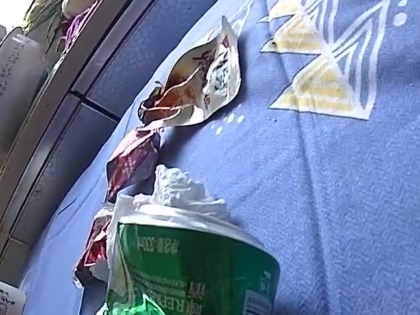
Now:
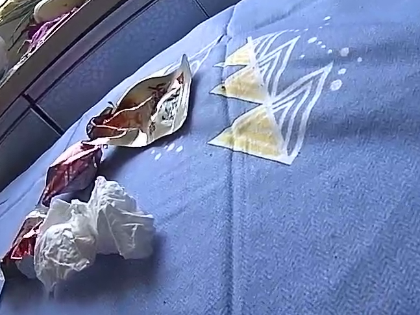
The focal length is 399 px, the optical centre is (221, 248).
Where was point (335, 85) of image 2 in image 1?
[400, 19]
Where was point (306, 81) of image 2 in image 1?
[365, 20]
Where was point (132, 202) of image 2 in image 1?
[200, 189]
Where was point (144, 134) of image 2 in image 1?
[199, 109]
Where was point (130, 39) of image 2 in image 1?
[166, 12]
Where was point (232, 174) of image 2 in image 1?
[304, 139]
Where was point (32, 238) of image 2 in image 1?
[103, 241]
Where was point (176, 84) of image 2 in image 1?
[222, 48]
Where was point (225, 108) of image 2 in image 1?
[281, 65]
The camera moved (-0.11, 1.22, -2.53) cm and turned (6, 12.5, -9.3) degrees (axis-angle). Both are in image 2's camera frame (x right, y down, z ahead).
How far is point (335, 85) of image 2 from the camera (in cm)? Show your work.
Same point in image 1: (400, 19)
Lens distortion: too large to triangulate
Depth ≈ 19.4 cm
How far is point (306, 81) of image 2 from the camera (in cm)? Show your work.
Same point in image 1: (365, 20)
Lens distortion: too large to triangulate
Depth ≈ 21.1 cm
